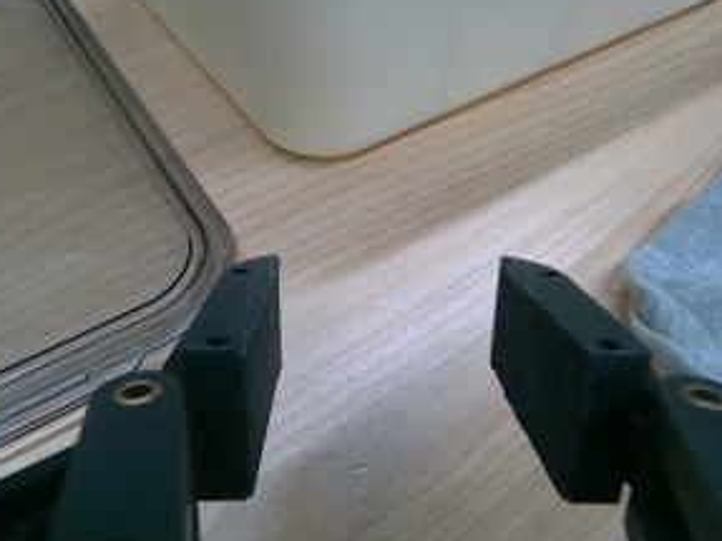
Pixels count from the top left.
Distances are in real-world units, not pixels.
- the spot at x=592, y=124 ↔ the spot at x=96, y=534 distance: 20.1 cm.
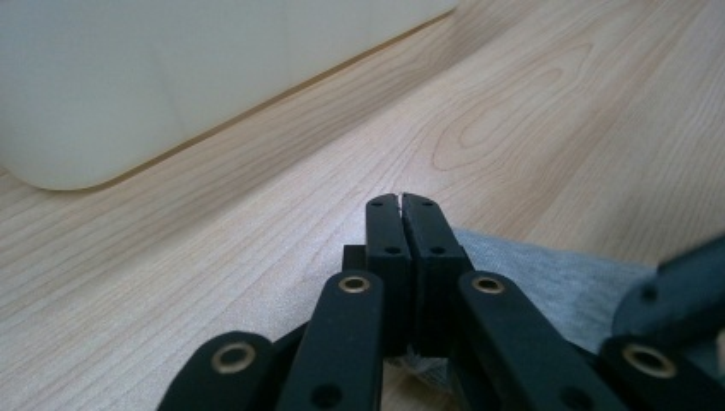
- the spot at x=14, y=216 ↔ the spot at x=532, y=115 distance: 22.9 cm.
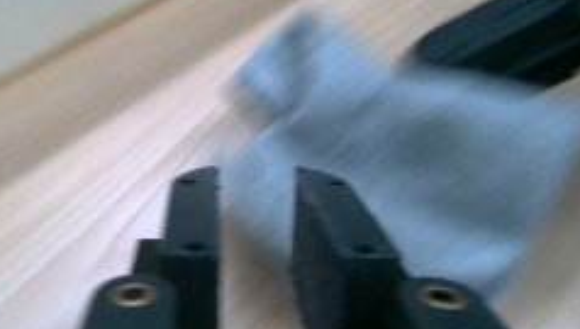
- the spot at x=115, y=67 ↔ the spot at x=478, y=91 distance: 12.8 cm.
